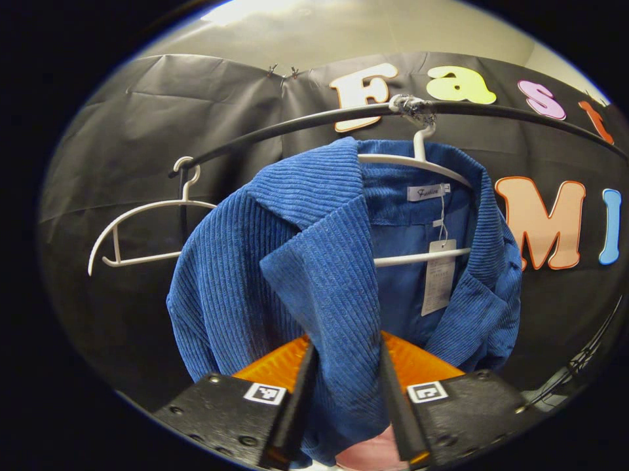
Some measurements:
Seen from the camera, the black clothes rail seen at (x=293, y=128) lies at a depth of 0.206 meters.
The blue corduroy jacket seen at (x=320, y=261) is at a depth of 0.096 meters.
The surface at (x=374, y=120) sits 0.545 meters from the camera.
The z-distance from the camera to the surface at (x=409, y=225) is 0.164 meters.
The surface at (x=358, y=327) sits 0.090 meters from the camera.
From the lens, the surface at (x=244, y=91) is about 0.605 meters away.
